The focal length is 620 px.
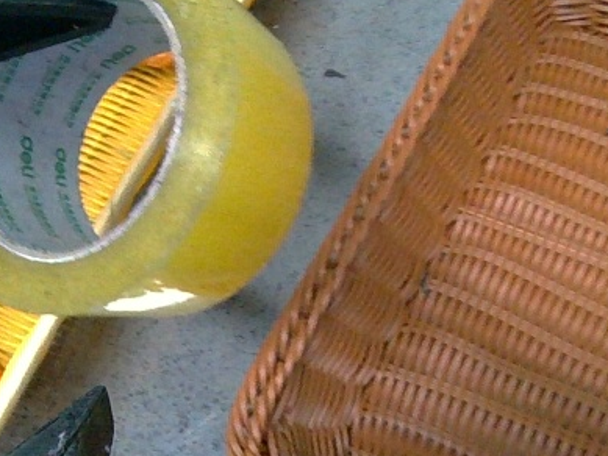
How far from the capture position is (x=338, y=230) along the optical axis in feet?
0.865

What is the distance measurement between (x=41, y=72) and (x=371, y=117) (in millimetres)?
206

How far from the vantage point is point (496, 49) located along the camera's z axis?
328 mm

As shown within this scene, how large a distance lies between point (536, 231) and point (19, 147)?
0.767 ft

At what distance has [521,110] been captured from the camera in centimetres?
34.4

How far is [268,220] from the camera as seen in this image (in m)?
0.181

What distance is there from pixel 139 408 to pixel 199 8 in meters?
0.218

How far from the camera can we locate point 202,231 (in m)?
0.160

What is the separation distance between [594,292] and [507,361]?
2.14 inches

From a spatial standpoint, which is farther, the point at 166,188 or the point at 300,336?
the point at 300,336

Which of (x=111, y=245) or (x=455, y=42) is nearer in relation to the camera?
(x=111, y=245)

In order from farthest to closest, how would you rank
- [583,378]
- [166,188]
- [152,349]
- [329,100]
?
1. [329,100]
2. [152,349]
3. [583,378]
4. [166,188]

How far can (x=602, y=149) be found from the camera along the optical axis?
1.063ft

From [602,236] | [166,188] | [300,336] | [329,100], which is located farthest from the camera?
[329,100]

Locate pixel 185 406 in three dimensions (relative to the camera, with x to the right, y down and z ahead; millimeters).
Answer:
(-59, 90, 308)

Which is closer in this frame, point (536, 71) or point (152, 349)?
point (152, 349)

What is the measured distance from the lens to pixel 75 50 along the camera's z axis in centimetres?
21.0

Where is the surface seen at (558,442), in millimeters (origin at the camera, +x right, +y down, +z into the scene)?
(110, 92, 261)

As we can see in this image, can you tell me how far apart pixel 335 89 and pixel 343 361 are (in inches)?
7.19

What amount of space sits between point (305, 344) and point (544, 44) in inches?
9.29

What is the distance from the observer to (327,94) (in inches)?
15.14

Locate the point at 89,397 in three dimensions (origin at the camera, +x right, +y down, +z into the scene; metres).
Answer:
(-0.032, 0.026, 0.092)

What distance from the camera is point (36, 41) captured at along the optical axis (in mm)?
188
